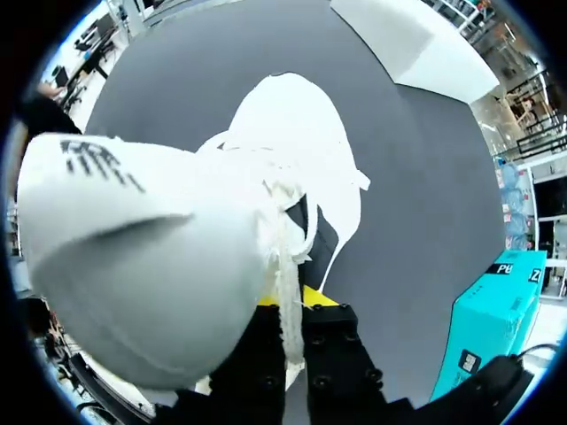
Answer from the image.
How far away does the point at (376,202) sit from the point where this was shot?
0.214 metres, roughly.
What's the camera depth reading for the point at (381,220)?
It's 0.214 metres away.
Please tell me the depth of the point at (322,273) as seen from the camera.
I'd estimate 0.204 metres.
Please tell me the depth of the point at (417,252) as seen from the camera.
The point at (417,252) sits about 0.216 metres away.
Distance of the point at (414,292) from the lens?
About 0.212 metres from the camera.
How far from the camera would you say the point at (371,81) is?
0.229 metres or so.
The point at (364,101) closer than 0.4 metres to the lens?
yep
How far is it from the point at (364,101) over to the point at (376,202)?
That's roughly 0.155 metres.
